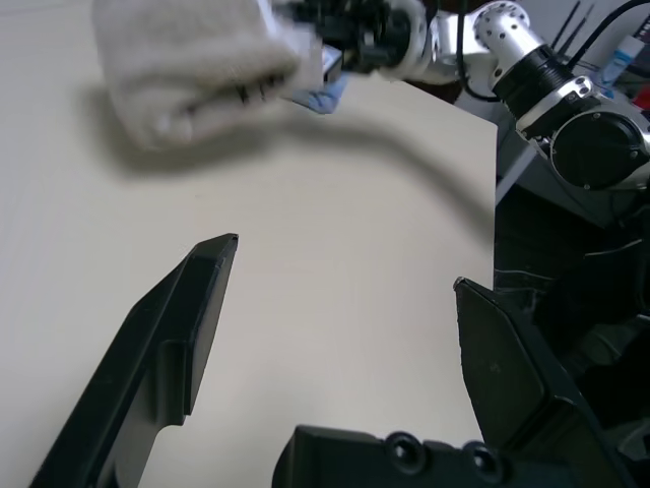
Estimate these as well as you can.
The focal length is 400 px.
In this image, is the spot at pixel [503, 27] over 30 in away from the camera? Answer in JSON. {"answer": false}
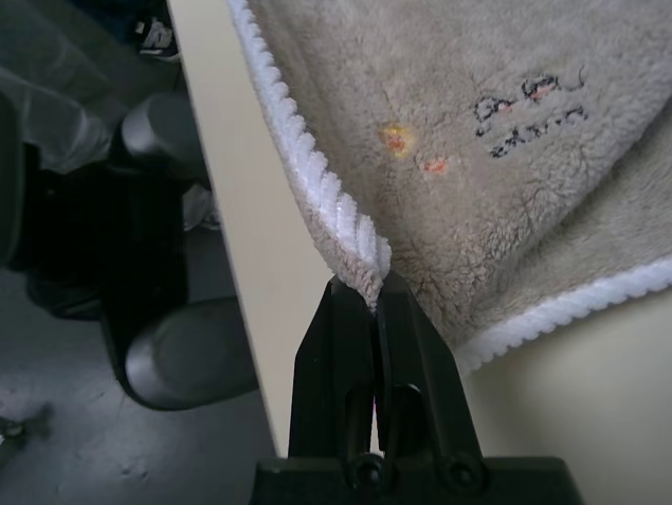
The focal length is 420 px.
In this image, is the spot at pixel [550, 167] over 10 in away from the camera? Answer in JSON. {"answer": false}
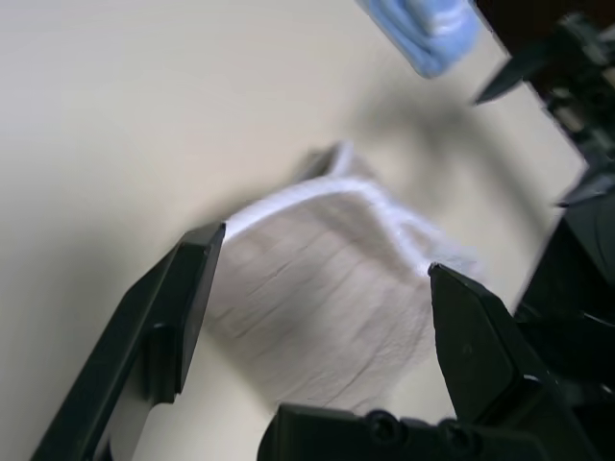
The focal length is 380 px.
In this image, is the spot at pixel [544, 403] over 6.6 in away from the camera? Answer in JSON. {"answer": false}
